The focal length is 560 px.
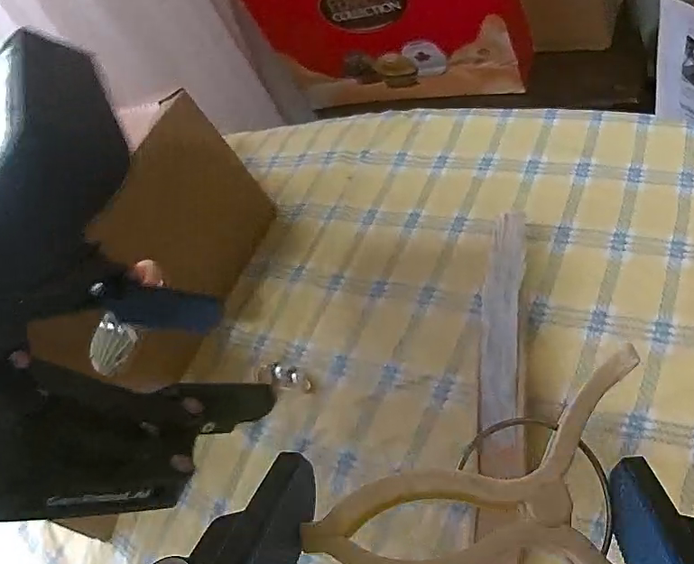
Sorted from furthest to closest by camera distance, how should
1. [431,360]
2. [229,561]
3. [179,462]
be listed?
1. [431,360]
2. [179,462]
3. [229,561]

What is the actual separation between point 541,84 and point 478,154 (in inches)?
14.77

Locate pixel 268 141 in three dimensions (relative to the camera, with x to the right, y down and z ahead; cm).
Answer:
(-6.6, -11.3, 43.6)

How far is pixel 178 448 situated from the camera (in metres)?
0.175

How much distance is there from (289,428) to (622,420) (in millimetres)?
156

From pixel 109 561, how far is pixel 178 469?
0.535ft

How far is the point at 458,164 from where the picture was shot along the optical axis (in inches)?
12.74

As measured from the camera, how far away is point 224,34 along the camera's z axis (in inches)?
22.69

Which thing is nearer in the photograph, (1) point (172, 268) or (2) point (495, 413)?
(2) point (495, 413)

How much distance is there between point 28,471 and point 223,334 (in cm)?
20.1

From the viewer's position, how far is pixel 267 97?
0.650 metres

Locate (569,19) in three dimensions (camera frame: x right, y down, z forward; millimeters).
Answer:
(257, -330, 589)

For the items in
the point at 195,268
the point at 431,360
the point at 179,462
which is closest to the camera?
the point at 179,462

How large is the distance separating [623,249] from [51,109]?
24.0cm

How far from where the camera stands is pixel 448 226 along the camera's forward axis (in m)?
0.299

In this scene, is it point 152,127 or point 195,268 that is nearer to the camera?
point 152,127

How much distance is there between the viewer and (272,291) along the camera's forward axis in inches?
13.00

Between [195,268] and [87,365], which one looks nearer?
[87,365]

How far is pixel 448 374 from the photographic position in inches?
9.67

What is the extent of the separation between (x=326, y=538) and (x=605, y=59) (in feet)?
2.222

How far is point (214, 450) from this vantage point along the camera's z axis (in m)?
0.281

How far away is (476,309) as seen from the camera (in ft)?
0.851

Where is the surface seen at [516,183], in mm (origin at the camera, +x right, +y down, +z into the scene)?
(93, -56, 295)
